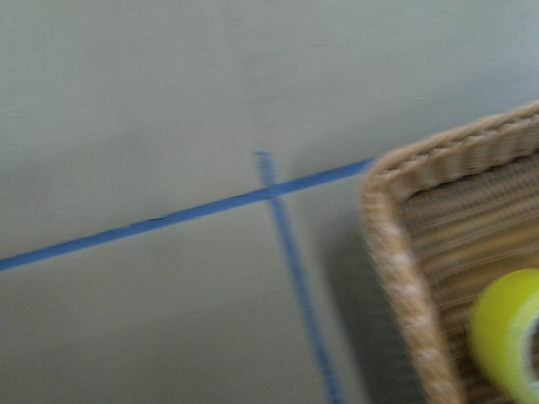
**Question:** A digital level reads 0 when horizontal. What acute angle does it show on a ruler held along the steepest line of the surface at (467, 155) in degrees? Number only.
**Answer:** 68

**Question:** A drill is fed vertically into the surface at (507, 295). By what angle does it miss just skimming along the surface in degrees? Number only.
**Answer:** 6

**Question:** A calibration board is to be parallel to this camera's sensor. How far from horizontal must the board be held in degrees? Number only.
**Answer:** 4

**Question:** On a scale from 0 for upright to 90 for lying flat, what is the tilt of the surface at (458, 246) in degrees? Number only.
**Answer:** 88

